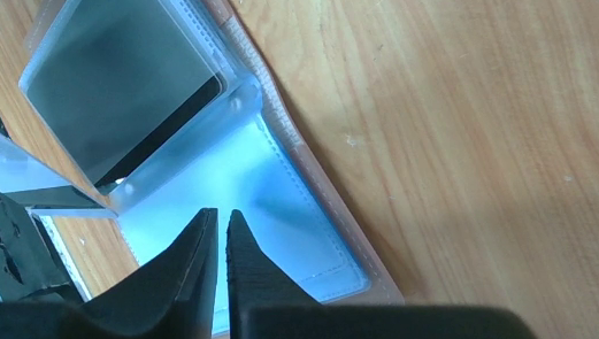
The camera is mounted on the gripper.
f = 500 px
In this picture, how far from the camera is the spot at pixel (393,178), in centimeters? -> Approximately 14.1 centimeters.
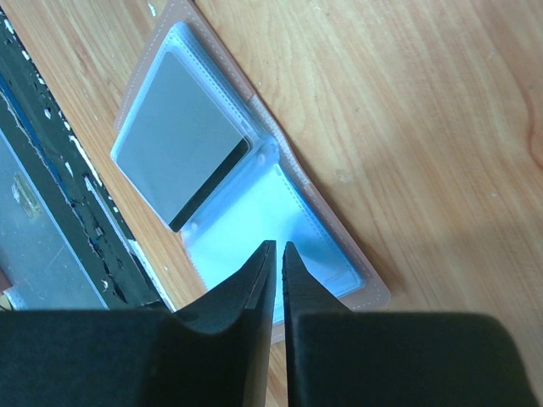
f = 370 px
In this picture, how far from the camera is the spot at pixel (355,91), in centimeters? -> Approximately 12.5 centimeters.
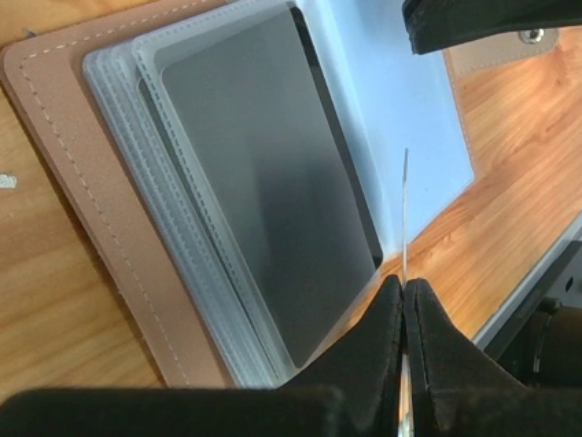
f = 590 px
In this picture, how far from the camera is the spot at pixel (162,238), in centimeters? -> Approximately 14.5 centimeters.
